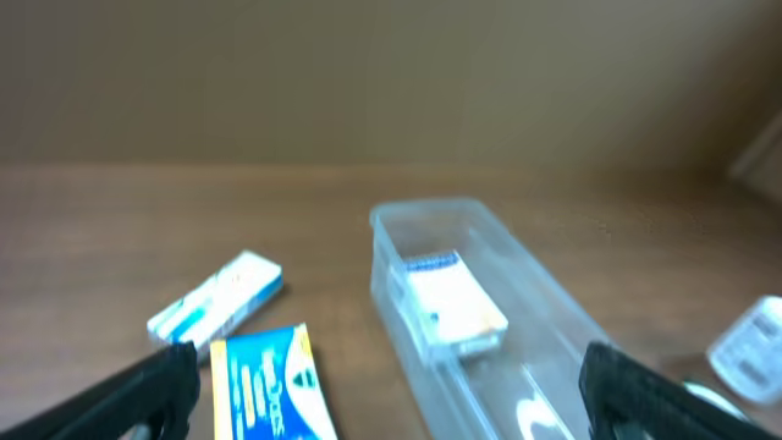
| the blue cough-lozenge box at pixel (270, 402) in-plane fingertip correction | 0.09 m to the left / 0.17 m down |
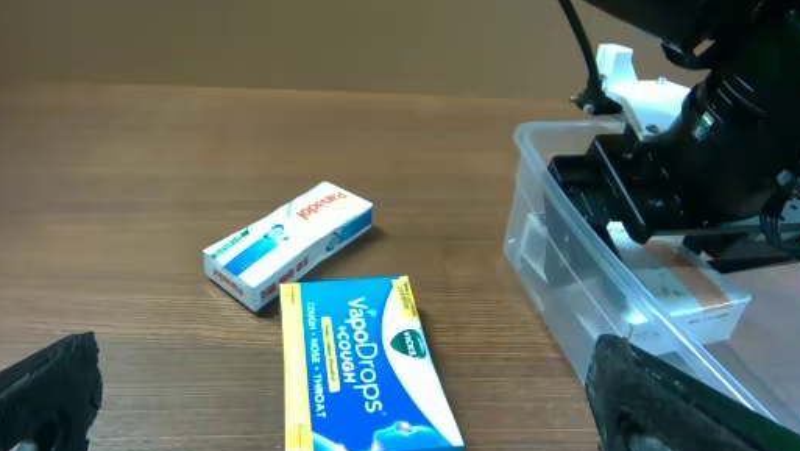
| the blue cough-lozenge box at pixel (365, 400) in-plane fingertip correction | 0.01 m to the right / 0.13 m down |
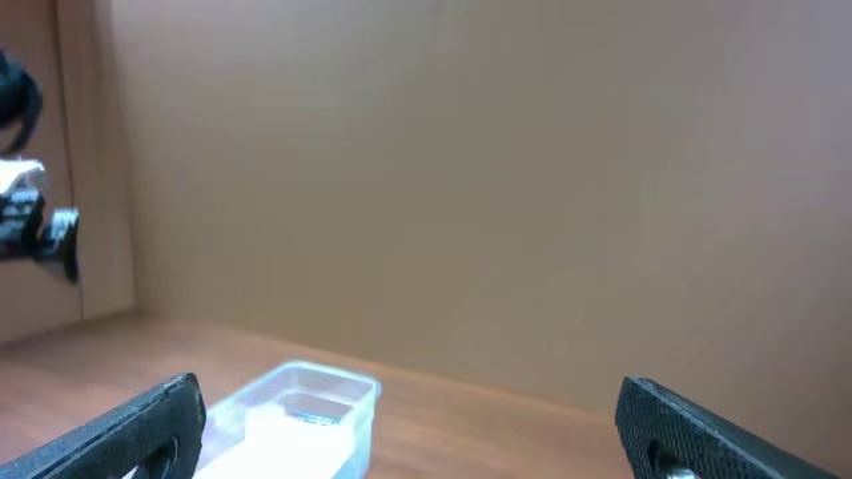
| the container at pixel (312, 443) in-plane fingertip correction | 0.11 m to the left / 0.30 m down |
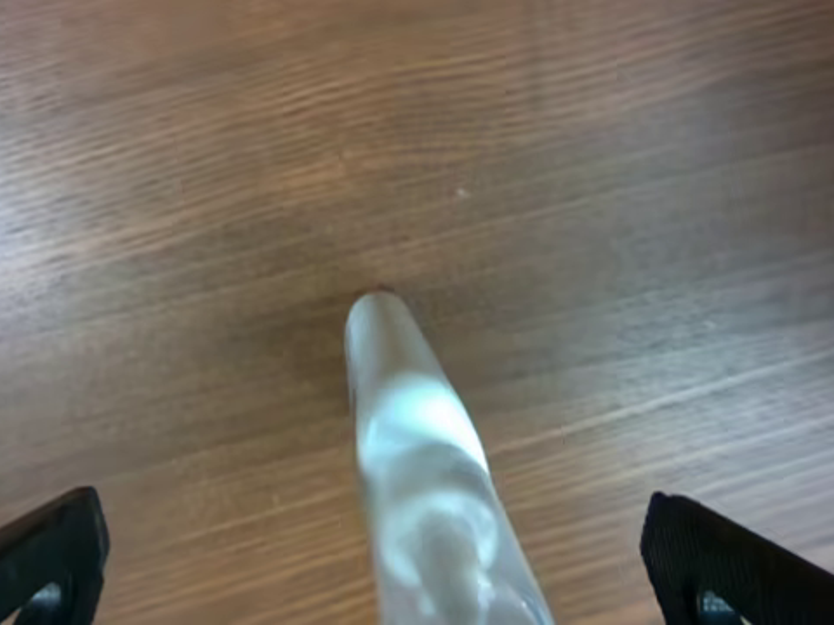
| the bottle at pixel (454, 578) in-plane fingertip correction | 0.01 m to the right / 0.02 m down |
